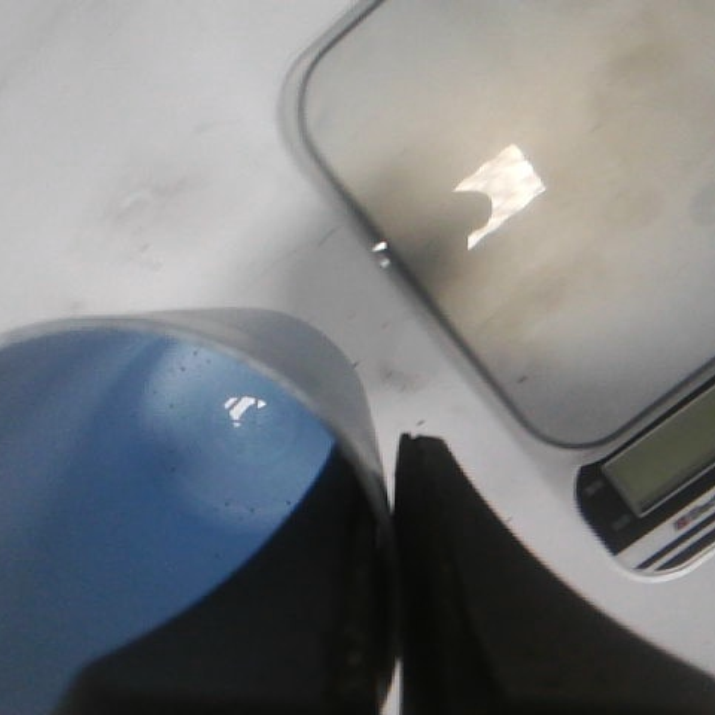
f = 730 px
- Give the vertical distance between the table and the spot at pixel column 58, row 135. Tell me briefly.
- It's 0.000 meters up.
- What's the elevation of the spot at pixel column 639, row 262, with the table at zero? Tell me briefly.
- Its height is 0.039 meters.
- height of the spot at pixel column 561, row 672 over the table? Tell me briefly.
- It's 0.189 meters up.
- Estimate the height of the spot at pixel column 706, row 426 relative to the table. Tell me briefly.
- It's 0.019 meters up.
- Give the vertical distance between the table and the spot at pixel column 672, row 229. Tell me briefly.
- Its height is 0.039 meters.
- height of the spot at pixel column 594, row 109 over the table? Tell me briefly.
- Its height is 0.041 meters.
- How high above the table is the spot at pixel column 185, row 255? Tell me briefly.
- Its height is 0.000 meters.
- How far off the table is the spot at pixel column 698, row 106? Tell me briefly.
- It's 0.040 meters up.
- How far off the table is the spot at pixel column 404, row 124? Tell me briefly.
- It's 0.038 meters up.
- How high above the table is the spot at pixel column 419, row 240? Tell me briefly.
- It's 0.038 meters up.
